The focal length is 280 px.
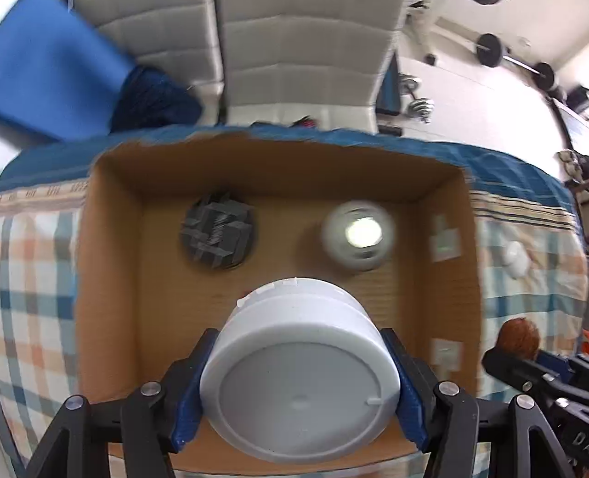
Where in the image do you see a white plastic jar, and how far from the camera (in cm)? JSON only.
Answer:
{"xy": [301, 371], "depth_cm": 7.7}

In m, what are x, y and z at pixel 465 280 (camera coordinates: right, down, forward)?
(0.163, 0.038, 0.231)

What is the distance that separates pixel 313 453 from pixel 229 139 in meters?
0.204

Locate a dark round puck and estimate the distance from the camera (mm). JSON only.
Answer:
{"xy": [218, 238], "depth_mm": 267}

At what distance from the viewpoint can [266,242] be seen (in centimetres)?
30.3

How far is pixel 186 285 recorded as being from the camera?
0.283 meters

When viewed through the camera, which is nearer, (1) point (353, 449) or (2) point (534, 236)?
(1) point (353, 449)

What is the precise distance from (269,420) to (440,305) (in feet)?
0.821

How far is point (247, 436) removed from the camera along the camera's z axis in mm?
79

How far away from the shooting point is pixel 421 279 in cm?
30.6

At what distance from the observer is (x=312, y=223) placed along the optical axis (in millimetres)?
312

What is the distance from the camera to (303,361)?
3.05 inches

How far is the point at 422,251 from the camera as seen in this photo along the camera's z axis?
307 mm

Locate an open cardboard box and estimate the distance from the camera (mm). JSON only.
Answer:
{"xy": [112, 268], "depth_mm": 225}

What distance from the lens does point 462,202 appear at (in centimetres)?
23.7

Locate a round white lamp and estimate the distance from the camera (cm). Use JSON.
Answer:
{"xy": [358, 238], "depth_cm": 25.4}

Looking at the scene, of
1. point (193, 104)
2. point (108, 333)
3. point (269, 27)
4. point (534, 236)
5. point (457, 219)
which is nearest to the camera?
point (108, 333)

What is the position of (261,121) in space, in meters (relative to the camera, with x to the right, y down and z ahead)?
(-0.086, -0.308, 0.692)

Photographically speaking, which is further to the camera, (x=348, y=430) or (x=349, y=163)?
(x=349, y=163)

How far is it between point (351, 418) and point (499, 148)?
1.837 m

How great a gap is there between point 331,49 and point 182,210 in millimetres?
520
